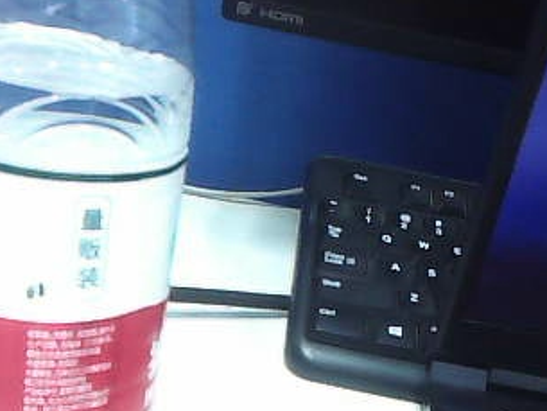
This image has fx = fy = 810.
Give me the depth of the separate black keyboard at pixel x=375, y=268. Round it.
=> Close to 39 cm.
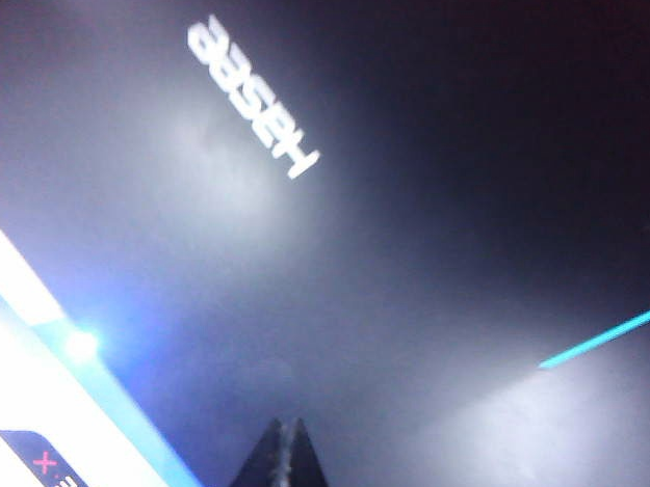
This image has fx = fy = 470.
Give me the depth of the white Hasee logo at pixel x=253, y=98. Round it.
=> Close to 20 cm.
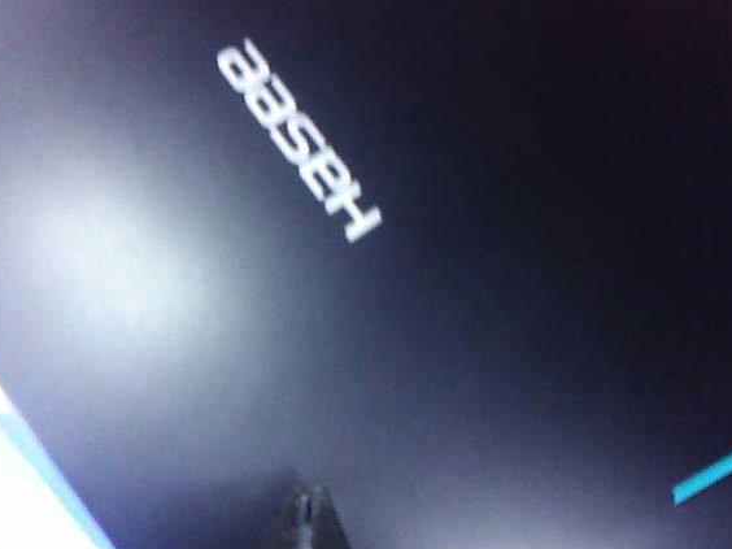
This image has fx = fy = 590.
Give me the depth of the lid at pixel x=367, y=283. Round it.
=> Close to 12 cm.
